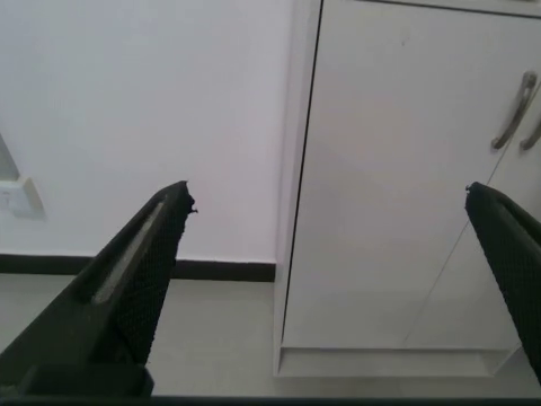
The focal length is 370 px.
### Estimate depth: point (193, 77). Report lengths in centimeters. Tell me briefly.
From the viewpoint of this photo, point (193, 77) is 59.9 centimeters away.

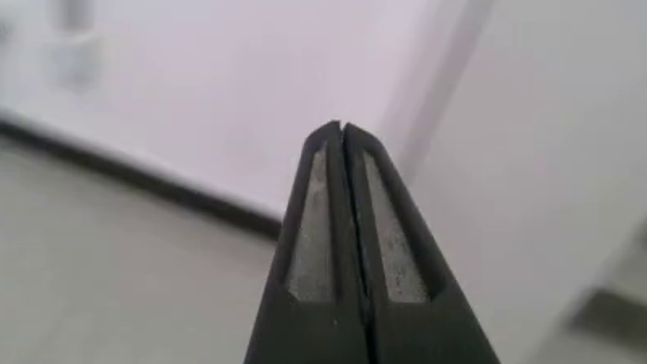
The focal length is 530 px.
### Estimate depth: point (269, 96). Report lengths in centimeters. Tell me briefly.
From the viewpoint of this photo, point (269, 96) is 81.8 centimeters away.

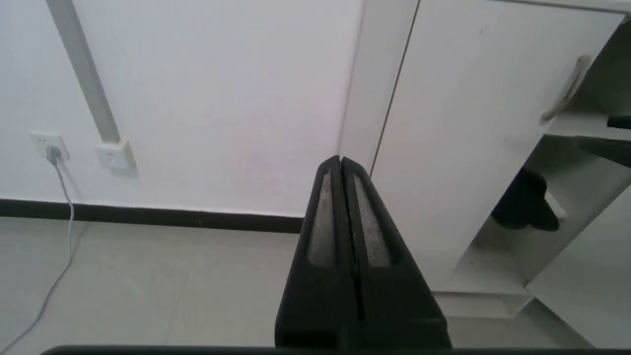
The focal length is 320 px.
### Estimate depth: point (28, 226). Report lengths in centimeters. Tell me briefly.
From the viewpoint of this photo, point (28, 226) is 81.9 centimeters away.

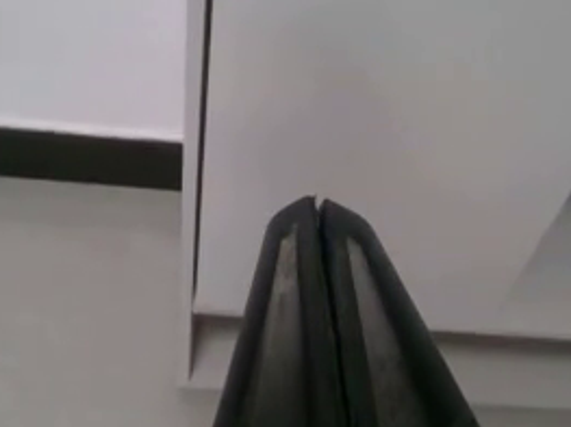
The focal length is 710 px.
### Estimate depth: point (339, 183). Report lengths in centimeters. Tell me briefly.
From the viewpoint of this photo, point (339, 183) is 41.1 centimeters away.

